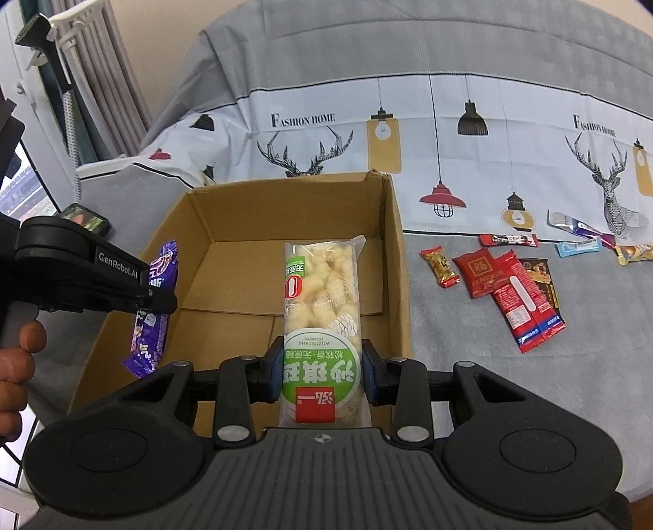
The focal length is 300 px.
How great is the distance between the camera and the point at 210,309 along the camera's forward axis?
0.38m

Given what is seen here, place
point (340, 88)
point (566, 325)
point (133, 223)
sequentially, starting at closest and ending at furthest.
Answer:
point (566, 325) → point (133, 223) → point (340, 88)

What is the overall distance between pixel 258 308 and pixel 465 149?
0.43m

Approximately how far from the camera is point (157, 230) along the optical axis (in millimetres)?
339

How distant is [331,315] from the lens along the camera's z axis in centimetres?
13.1

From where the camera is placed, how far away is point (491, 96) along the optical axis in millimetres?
428

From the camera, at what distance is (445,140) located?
478 mm

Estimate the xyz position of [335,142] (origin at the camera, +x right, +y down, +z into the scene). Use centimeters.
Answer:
(2.2, -24.9, 54.5)

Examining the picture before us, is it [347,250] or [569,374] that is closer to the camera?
[347,250]

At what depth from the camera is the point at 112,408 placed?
56mm

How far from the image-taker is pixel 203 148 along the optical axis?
506 millimetres

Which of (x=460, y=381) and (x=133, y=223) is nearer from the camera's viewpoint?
(x=460, y=381)

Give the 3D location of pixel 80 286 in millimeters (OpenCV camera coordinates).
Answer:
(-133, 7, 128)

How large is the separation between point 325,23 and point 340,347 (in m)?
0.63

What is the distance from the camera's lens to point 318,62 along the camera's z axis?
49.8cm

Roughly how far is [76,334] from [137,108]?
2.973ft

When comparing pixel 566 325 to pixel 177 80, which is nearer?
pixel 566 325

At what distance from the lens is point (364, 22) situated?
1.450ft

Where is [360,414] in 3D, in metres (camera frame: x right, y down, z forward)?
(0.015, 0.056, 0.113)

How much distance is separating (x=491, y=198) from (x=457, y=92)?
20.6 centimetres

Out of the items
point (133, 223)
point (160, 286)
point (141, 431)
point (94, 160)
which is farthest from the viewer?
point (94, 160)

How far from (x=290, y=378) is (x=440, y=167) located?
19.34 inches

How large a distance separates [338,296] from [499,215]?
43.2 cm
